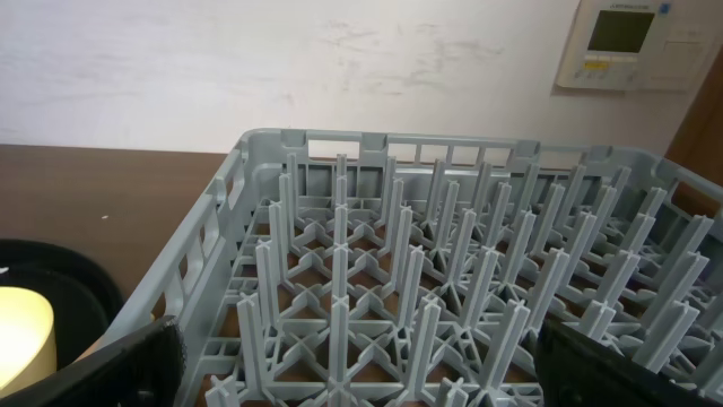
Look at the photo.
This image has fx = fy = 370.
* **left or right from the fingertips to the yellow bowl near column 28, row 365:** left
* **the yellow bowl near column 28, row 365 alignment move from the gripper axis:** left 0.191 m / down 0.102 m
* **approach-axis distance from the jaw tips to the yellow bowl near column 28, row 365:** 0.079 m
